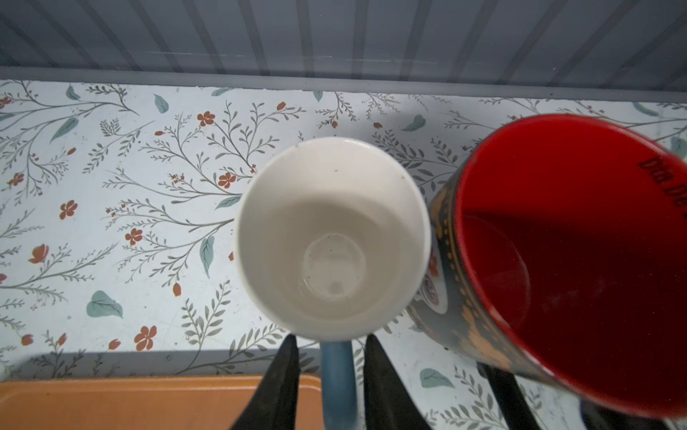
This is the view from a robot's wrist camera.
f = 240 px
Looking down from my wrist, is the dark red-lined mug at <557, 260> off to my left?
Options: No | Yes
No
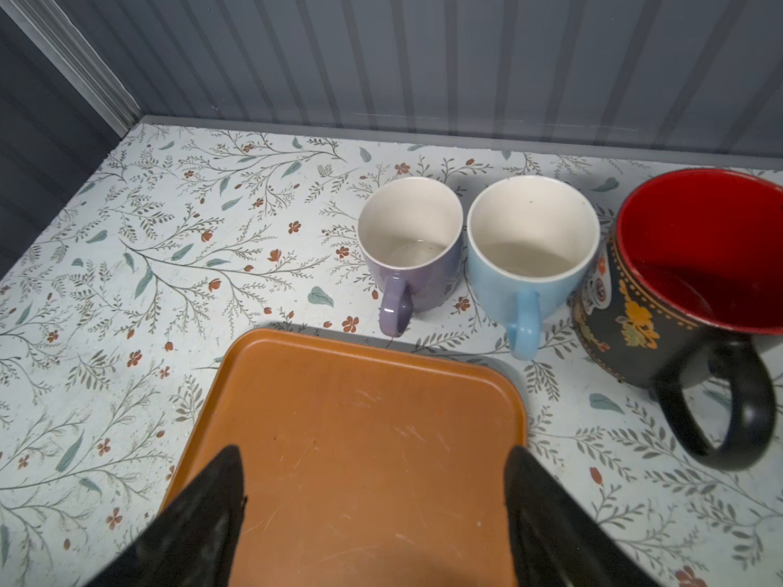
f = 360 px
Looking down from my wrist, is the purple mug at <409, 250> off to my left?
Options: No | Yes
No
